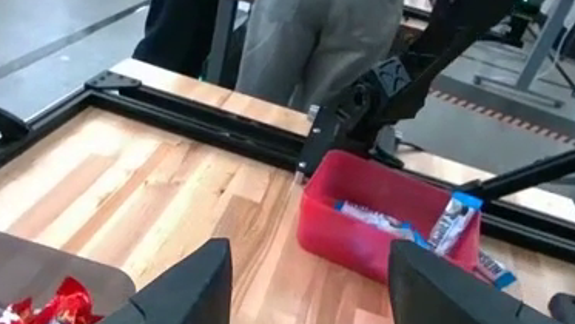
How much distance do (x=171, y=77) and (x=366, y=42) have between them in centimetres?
46.5

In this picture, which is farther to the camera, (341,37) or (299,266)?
(341,37)

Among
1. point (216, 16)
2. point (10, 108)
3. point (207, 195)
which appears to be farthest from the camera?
point (10, 108)

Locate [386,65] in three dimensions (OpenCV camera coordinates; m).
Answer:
(0.114, -0.111, 0.587)

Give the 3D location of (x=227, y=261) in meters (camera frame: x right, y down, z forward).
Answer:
(-0.012, 0.019, 0.095)

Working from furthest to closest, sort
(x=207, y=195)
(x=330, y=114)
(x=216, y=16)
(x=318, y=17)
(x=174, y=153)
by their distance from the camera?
(x=216, y=16)
(x=318, y=17)
(x=330, y=114)
(x=174, y=153)
(x=207, y=195)

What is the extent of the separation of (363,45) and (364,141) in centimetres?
50.0

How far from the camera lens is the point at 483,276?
1.881ft

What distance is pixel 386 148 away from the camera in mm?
716

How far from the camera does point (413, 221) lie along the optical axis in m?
0.61

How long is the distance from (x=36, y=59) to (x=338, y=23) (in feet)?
7.20

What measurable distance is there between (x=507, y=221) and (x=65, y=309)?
0.57 meters

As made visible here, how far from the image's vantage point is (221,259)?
0.09 meters

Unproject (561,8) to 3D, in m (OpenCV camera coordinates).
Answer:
(1.924, -1.075, 3.591)

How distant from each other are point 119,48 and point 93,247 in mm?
2814

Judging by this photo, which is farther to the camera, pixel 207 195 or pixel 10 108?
pixel 10 108

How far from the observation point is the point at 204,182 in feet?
1.98

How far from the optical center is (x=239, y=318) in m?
0.44

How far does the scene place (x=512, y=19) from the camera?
1639mm

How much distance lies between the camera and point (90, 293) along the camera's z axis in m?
0.34

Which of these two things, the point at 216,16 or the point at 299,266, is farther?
the point at 216,16

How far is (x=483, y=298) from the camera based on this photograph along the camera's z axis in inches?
3.03

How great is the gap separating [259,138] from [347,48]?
1.537 feet
